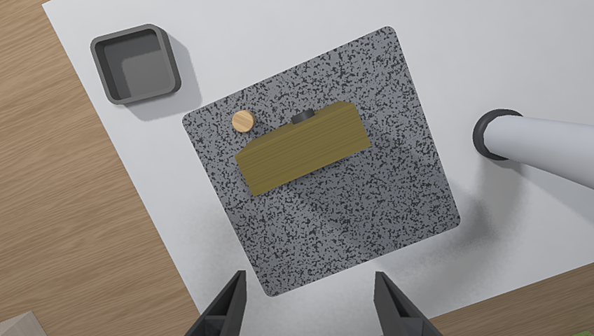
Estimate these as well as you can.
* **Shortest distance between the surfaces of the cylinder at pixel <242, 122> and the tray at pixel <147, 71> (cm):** 10.8
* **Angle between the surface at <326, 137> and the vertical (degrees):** 90
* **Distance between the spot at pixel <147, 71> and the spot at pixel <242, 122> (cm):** 18.9
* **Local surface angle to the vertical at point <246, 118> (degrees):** 90
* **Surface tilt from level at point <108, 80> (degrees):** 89
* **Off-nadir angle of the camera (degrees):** 12
